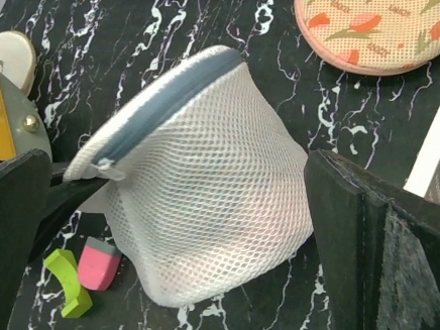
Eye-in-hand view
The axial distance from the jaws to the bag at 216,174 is 56 mm.
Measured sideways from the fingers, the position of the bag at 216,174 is 19 mm to the right.
